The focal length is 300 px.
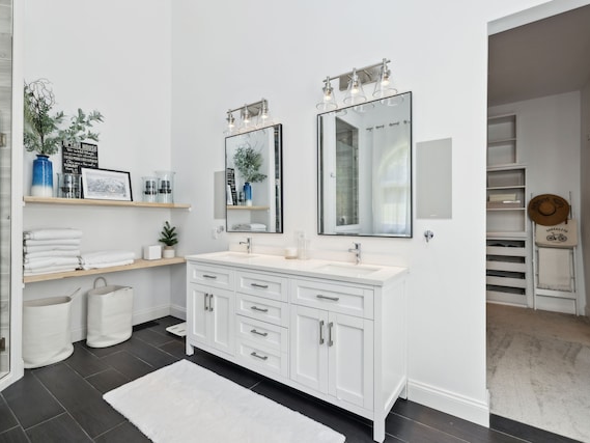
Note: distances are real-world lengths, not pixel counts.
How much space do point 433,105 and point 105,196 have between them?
2.95 metres

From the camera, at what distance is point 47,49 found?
2649 mm

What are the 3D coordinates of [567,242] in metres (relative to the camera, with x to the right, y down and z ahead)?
(3.47, 0.26, 3.74)

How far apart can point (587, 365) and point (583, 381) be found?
13.7 inches

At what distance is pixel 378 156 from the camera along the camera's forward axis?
6.97 feet

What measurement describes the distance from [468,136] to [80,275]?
3.19m

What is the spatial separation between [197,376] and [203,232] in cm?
151

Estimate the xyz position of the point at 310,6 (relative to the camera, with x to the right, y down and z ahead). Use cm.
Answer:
(13, -177, 244)

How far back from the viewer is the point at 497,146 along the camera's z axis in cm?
442

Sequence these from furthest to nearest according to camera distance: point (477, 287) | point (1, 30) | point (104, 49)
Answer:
point (104, 49), point (1, 30), point (477, 287)

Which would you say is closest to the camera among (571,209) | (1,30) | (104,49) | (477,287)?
(477,287)

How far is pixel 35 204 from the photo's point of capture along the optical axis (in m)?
2.58

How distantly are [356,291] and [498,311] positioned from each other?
129 inches

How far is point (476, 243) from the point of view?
68.7 inches

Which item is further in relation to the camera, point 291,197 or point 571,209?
point 571,209

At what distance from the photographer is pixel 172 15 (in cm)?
355

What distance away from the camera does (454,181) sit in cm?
181

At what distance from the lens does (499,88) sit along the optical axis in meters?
3.81

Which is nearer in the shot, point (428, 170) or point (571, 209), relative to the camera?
point (428, 170)

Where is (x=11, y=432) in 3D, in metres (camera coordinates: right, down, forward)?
(-1.54, 1.15, 1.63)

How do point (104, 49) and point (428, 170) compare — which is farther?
point (104, 49)

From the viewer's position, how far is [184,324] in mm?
3271

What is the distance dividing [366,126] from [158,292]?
2.94m
